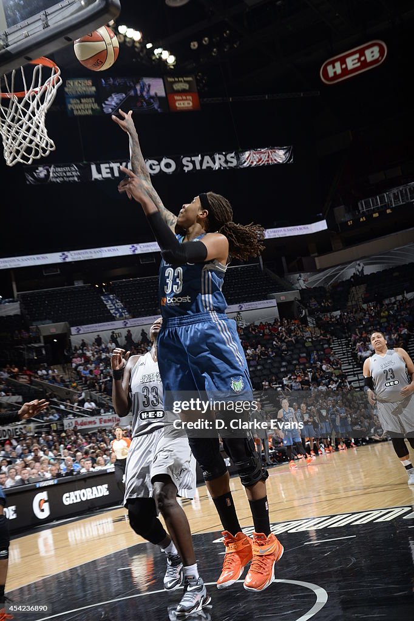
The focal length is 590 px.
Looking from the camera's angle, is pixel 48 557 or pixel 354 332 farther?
pixel 354 332

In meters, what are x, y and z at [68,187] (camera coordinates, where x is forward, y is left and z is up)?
(25.17, 5.89, 5.25)

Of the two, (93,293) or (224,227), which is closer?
(224,227)

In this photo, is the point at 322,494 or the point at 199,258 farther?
the point at 322,494

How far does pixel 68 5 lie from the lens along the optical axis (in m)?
4.74

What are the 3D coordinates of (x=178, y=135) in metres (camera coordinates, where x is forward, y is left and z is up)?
(26.25, 1.25, 7.76)

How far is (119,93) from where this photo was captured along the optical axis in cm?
2423

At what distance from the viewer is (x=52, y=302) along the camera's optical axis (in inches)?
1095

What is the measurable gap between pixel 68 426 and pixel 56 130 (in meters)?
12.8

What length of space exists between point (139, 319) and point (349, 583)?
77.3 feet

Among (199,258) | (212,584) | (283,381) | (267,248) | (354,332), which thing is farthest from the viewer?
(267,248)

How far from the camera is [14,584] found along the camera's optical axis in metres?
6.48

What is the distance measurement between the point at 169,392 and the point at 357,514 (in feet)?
12.2

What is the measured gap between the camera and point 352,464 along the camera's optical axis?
1287cm

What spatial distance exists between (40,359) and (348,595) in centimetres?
2153

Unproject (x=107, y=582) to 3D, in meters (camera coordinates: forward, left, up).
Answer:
(5.46, 0.91, -2.51)

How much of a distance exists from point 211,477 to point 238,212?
25.6m

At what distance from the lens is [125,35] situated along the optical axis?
23594 millimetres

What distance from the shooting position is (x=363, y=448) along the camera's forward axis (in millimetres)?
17344

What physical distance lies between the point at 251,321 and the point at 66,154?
1159cm

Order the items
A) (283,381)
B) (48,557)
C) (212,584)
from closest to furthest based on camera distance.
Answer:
(212,584), (48,557), (283,381)

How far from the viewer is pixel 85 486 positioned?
13109mm

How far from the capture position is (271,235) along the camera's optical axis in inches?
1168
